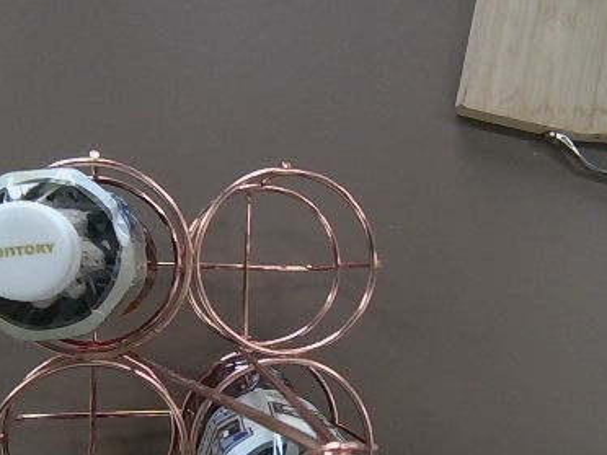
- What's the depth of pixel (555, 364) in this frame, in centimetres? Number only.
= 49.4
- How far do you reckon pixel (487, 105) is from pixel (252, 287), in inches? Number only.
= 7.7
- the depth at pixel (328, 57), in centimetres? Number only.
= 52.5
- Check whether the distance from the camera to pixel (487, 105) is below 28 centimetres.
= No.
